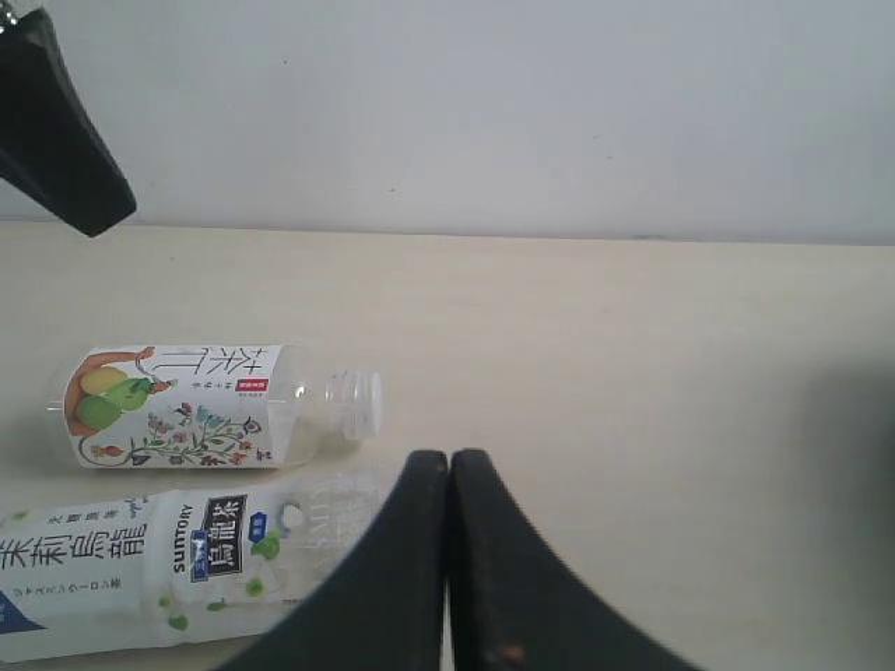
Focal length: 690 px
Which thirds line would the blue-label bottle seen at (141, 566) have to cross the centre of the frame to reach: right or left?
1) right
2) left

1

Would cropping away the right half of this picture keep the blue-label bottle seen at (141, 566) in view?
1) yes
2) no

1

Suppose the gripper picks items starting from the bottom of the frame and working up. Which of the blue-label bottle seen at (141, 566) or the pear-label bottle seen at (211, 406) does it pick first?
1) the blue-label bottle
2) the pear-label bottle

1

